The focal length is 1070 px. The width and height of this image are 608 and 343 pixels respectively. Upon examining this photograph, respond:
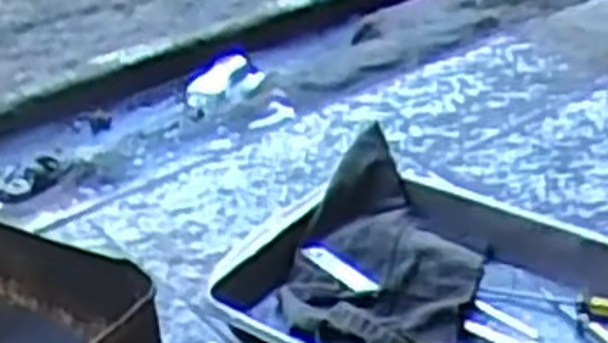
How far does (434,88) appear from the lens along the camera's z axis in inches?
45.77

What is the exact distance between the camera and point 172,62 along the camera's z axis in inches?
54.07

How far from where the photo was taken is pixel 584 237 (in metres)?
0.861

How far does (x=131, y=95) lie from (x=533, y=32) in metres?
0.499

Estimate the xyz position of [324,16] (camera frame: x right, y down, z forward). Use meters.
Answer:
(0.028, -0.219, 1.514)

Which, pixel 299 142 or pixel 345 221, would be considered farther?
pixel 299 142

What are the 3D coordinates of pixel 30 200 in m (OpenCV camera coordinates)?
(-0.295, 0.031, 1.143)

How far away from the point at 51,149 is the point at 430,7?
53.0 cm

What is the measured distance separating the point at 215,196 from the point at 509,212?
0.960 feet

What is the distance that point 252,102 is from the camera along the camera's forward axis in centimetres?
123.2

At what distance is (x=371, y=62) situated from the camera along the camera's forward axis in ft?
4.244

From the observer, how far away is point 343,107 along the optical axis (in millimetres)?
1152

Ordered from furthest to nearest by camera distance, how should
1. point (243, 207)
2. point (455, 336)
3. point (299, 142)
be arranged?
point (299, 142) > point (243, 207) > point (455, 336)

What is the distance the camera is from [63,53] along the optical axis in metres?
1.415

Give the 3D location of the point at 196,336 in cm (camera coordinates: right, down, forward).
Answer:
(-8.6, 13.3, 85.2)

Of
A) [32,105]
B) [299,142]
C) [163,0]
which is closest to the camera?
[299,142]

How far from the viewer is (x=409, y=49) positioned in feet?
4.289

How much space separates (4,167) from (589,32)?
70.3 cm

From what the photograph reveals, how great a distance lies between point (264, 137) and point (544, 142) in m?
0.294

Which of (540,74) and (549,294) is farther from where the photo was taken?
(540,74)

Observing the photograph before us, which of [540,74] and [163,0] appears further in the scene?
[163,0]

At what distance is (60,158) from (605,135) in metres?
0.610

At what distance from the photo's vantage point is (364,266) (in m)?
0.861
